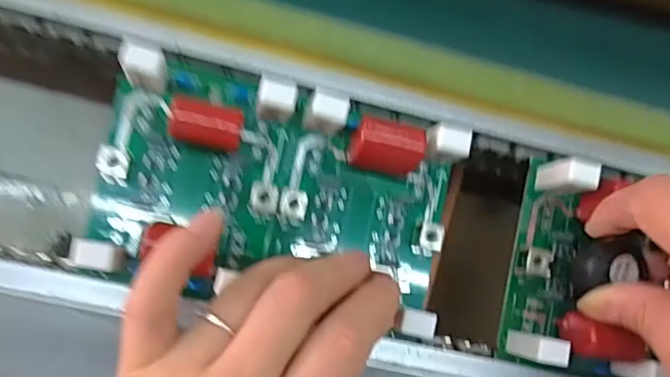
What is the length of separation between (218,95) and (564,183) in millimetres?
149

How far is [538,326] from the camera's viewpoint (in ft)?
0.810

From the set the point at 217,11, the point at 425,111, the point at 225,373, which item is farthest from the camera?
the point at 425,111

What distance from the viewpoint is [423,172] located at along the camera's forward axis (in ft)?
0.802

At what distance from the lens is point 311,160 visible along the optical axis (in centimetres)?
23.4

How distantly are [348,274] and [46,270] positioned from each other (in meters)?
0.118

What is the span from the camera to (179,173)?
8.72 inches

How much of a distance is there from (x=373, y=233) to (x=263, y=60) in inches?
3.39

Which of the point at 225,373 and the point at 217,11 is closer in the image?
the point at 225,373

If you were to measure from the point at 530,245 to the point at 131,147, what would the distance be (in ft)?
0.590

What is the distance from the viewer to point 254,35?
22.6 centimetres

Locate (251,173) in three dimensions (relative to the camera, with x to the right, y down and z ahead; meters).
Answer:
(-0.036, -0.006, 0.226)

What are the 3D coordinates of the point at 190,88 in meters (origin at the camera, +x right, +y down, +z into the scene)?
(-0.061, -0.041, 0.224)

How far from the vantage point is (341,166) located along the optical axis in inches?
9.26

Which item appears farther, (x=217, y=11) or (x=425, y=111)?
(x=425, y=111)

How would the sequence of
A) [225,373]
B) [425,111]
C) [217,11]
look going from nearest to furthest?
[225,373], [217,11], [425,111]

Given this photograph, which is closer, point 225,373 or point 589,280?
point 225,373

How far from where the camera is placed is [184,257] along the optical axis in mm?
163

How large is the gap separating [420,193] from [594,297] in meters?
0.082

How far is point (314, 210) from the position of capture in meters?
0.229

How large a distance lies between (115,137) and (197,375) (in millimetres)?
107

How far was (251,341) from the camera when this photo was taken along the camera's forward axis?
15.9 cm

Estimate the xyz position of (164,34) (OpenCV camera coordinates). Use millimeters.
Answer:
(-69, -61, 218)
